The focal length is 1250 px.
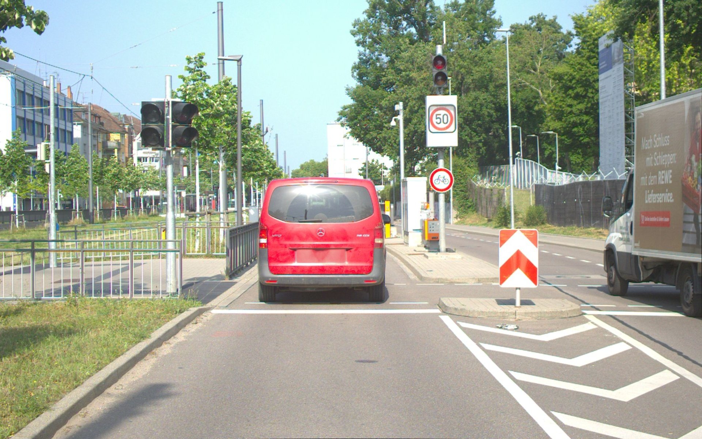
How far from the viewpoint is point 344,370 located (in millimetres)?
11262

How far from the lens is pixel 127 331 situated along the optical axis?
13622 millimetres

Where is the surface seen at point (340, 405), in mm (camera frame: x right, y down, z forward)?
(-59, 1410, 9328)

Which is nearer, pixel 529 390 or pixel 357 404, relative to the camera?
pixel 357 404

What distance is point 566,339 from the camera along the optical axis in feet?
45.7

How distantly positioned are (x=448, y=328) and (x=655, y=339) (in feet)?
8.31

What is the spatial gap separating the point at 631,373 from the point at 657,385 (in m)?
0.77

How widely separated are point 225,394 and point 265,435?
5.95 ft

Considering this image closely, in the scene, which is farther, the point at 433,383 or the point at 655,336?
the point at 655,336

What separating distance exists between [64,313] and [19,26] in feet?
12.0

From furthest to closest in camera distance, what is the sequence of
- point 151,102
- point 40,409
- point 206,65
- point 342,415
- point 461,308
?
1. point 206,65
2. point 151,102
3. point 461,308
4. point 342,415
5. point 40,409

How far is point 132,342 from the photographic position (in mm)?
12357

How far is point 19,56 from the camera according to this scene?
48.9 ft

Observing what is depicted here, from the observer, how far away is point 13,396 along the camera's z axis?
29.2 feet

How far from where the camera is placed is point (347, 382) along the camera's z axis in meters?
10.6

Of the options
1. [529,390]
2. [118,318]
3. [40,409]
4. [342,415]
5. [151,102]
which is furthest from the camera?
[151,102]

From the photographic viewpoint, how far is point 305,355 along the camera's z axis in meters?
12.3

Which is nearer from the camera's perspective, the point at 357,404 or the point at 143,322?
the point at 357,404

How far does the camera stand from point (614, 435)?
321 inches

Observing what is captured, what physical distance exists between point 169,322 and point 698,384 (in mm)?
6562

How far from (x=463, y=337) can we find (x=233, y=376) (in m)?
3.93

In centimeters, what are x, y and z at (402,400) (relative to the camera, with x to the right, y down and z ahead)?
(41, 141, 959)

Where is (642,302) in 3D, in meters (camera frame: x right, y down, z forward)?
(4.52, 1.34, 19.26)
